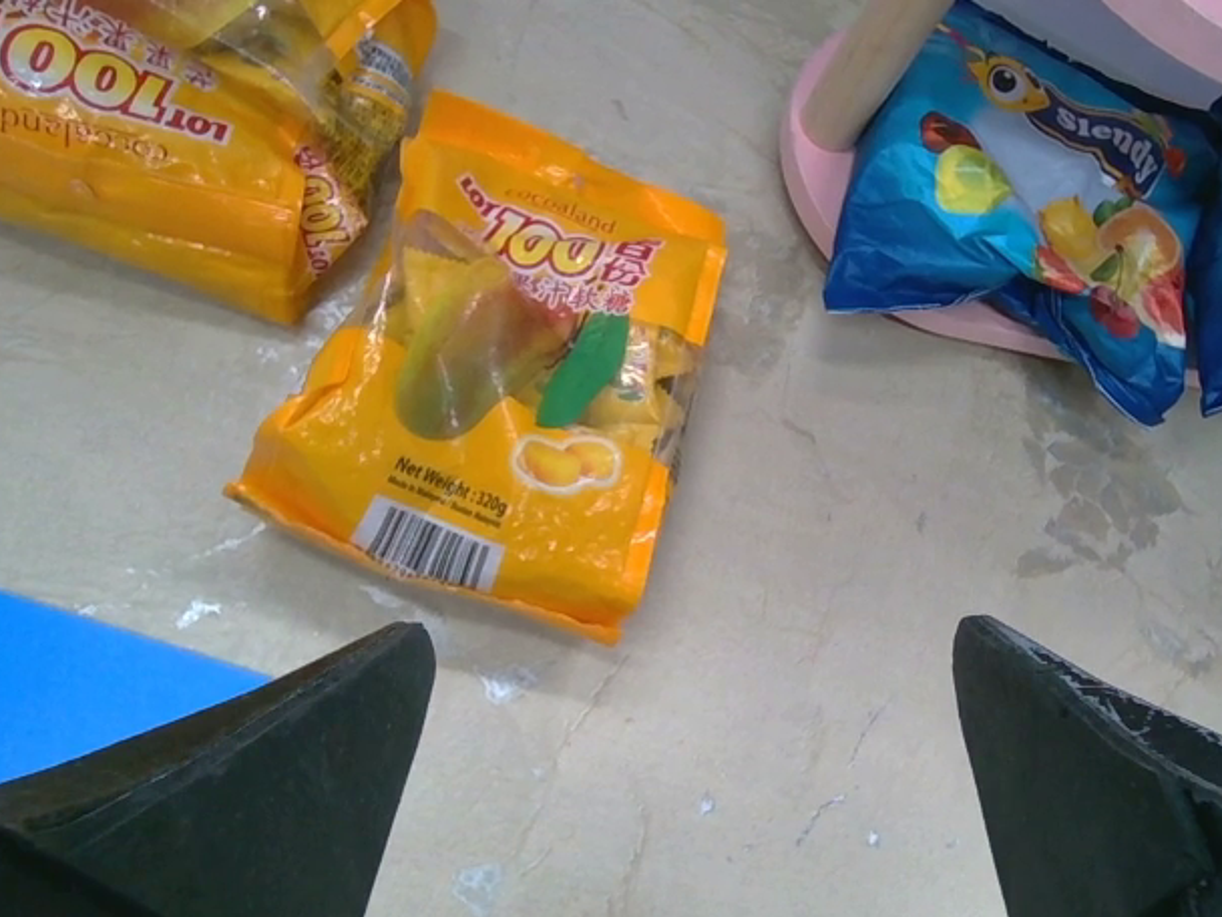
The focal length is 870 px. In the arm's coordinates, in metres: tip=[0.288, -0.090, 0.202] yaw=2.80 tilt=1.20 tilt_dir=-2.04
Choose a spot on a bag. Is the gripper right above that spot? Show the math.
Bag: at (467, 451)
Where the gripper would land: (543, 726)
Offset right in the image ≈ -0.039 m
Offset up in the image ≈ 0.077 m
Image right, in the arm's axes = (cos(yaw), sin(yaw)) = (cos(2.80), sin(2.80)) = (-0.942, 0.335)
Image up, in the arm's axes = (-sin(yaw), cos(yaw)) = (-0.335, -0.942)
Move = offset right × image right + offset up × image up = -0.039 × (-0.942, 0.335) + 0.077 × (-0.335, -0.942) = (0.011, -0.086) m
New position = tip + move = (0.288, -0.090) + (0.011, -0.086) = (0.299, -0.176) m
Length of the move = √(0.011² + (-0.086)²) = 0.087 m
Lined up (within 0.02 m)? 0.087 ≥ 0.02, so no
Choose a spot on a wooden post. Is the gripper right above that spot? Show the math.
Wooden post: at (847, 91)
Where the gripper would land: (543, 726)
Offset right in the image ≈ 0.097 m
Offset up in the image ≈ 0.262 m
Image right, in the arm's axes = (cos(yaw), sin(yaw)) = (cos(2.80), sin(2.80)) = (-0.942, 0.335)
Image up, in the arm's axes = (-sin(yaw), cos(yaw)) = (-0.335, -0.942)
Move = offset right × image right + offset up × image up = 0.097 × (-0.942, 0.335) + 0.262 × (-0.335, -0.942) = (-0.179, -0.214) m
New position = tip + move = (0.288, -0.090) + (-0.179, -0.214) = (0.109, -0.304) m
Length of the move = √((-0.179)² + (-0.214)²) = 0.279 m
Lined up (within 0.02 m)? 0.279 ≥ 0.02, so no
